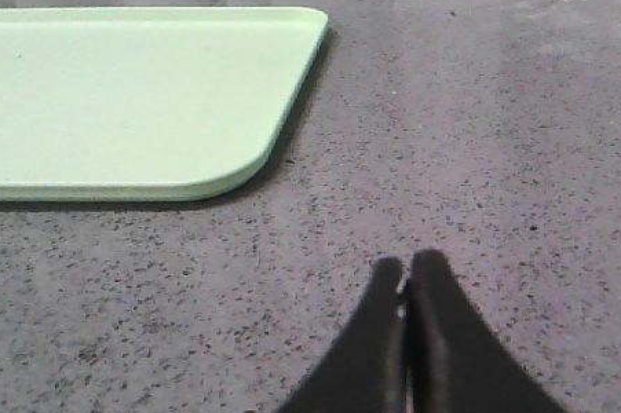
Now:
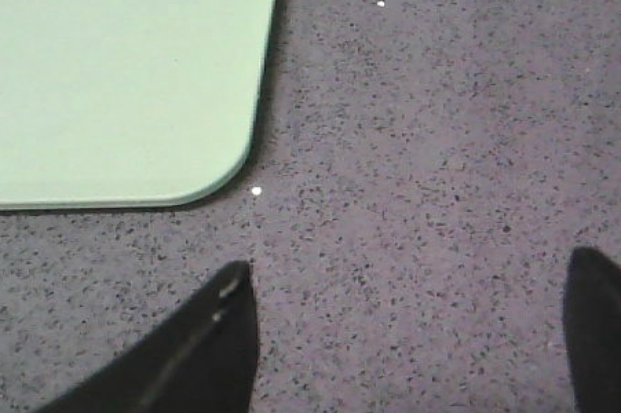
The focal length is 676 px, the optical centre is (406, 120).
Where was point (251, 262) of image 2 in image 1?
[253, 248]
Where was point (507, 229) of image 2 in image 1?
[534, 228]
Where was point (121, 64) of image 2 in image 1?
[152, 113]
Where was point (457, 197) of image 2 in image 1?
[479, 205]
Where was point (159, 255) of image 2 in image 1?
[156, 241]
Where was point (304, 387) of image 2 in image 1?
[298, 348]
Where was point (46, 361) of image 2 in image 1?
[9, 321]
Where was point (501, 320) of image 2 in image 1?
[530, 297]
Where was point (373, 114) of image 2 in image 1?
[394, 149]
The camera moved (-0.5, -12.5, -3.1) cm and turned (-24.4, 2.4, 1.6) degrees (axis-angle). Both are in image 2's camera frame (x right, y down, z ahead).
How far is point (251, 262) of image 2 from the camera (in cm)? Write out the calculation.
Same point in image 1: (253, 248)
Lens distortion: small
With the camera's turn undone = (253, 248) rotated by (24.4, -2.4, -1.6) degrees = (220, -40)
Disparity in y = -40 - 262 = -302 px
Pixels from centre = -40 - 120 = -160 px
Depth = (focal length * move down - pixels from centre * move ahead) / disparity = (676 * (-12.5) - (-160) * (-3.1)) / (-302) = (-8450 - 496) / (-302) = -8946 / (-302) = 29.6 cm
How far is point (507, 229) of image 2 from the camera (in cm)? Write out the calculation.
Same point in image 1: (534, 228)
Lens distortion: small
With the camera's turn undone = (534, 228) rotated by (24.4, -2.4, -1.6) degrees = (506, -68)
Disparity in y = -68 - 229 = -297 px
Pixels from centre = -68 - 120 = -188 px
Depth = (focal length * move down - pixels from centre * move ahead) / disparity = (676 * (-12.5) - (-188) * (-3.1)) / (-297) = (-8450 - 582.8) / (-297) = -9032.8 / (-297) = 30.4 cm
